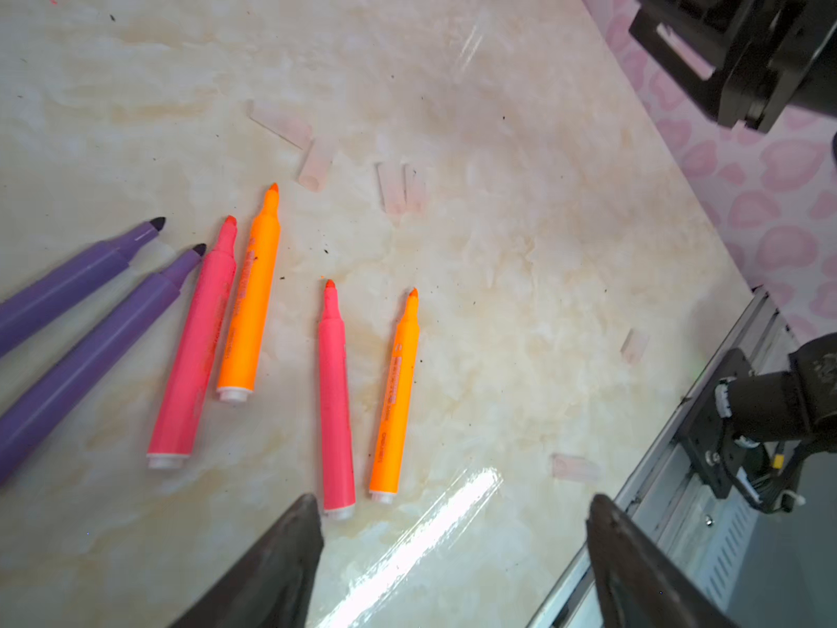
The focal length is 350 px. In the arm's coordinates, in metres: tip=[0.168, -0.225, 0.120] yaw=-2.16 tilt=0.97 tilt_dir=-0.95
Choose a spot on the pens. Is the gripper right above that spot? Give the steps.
Pens: pixel (336, 402)
Spot straight below the gripper: (351, 501)
Offset right in the picture ~ -0.013 m
Offset up in the picture ~ 0.045 m
Picture right, in the arm's axes = (cos(yaw), sin(yaw)) = (cos(-2.16), sin(-2.16)) = (-0.556, -0.831)
Picture up, in the arm's axes = (-sin(yaw), cos(yaw)) = (0.831, -0.556)
Move = offset right * picture right + offset up * picture up = -0.013 * (-0.556, -0.831) + 0.045 * (0.831, -0.556) = (0.045, -0.014) m
New position = tip + move = (0.168, -0.225) + (0.045, -0.014) = (0.213, -0.239) m
Length of the move = sqrt(0.045**2 + (-0.014)**2) = 0.047 m
Lined up (within 0.02 m)? 0.047 >= 0.02, so no
